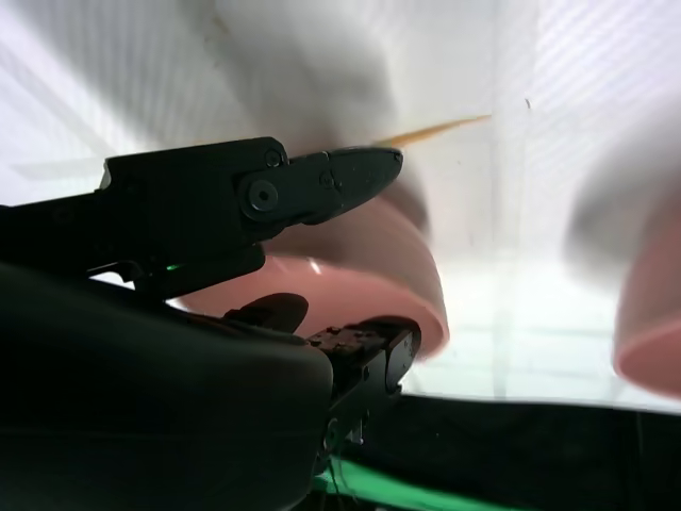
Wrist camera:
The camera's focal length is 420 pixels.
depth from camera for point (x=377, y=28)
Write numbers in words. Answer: Five inches.
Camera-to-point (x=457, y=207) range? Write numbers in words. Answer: Eight inches.
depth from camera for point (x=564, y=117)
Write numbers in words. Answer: Six inches.
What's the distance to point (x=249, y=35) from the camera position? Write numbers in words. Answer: Six inches.
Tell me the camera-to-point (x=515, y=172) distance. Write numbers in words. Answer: Seven inches.
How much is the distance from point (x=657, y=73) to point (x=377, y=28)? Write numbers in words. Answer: Three inches.
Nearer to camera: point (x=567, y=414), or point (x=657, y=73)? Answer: Point (x=657, y=73).
